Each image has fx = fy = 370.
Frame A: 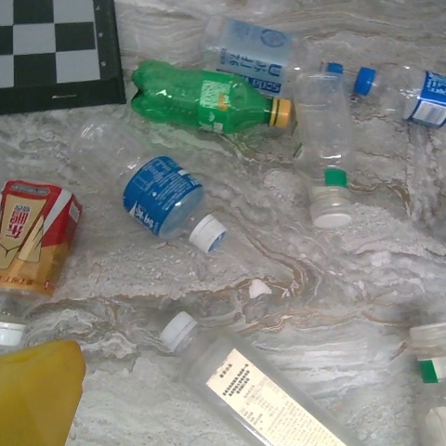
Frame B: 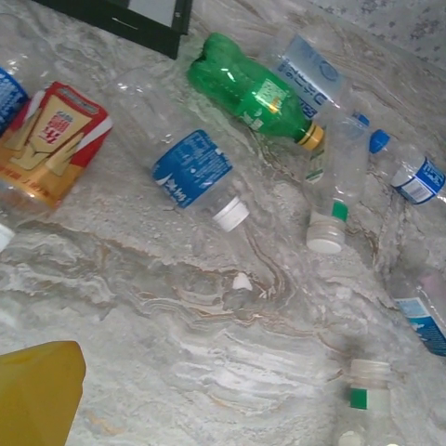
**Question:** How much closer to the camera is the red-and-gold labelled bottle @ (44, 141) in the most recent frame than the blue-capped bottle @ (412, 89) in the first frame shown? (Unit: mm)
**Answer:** 148 millimetres

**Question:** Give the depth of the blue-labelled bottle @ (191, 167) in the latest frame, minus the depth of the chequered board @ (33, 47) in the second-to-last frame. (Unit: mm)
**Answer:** -59 millimetres

